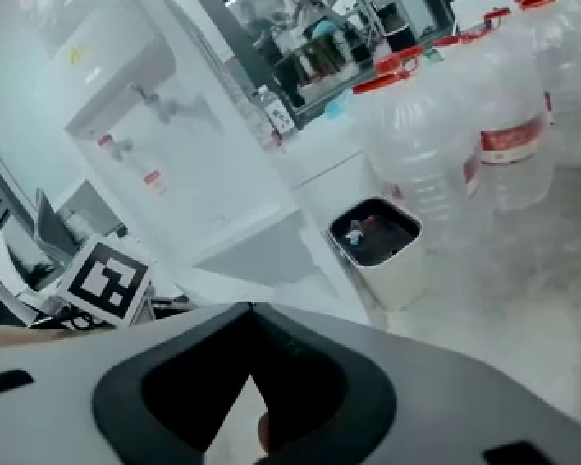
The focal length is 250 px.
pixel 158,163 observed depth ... 37.4 cm
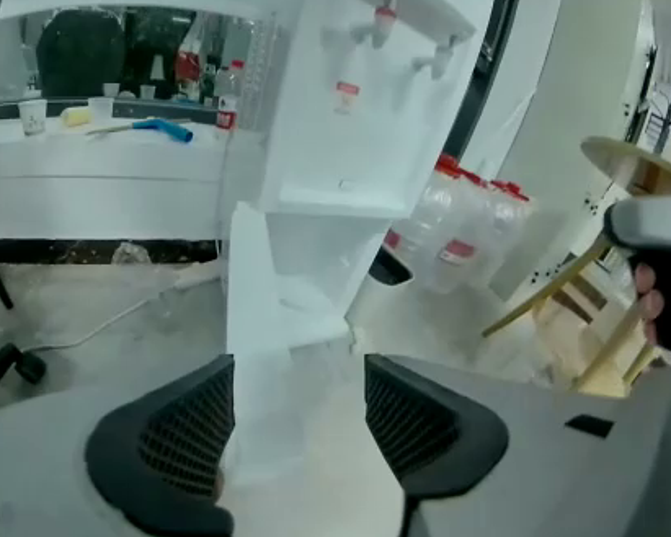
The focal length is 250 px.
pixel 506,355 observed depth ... 87.7 cm
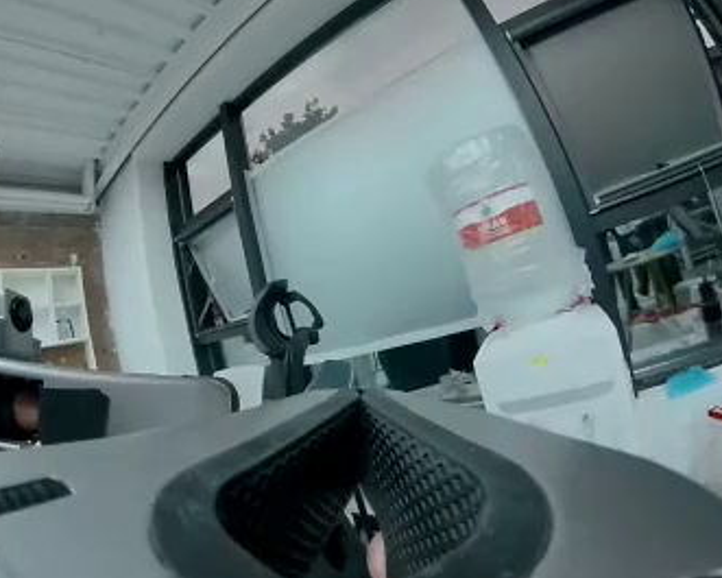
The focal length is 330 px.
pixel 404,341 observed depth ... 157.9 cm
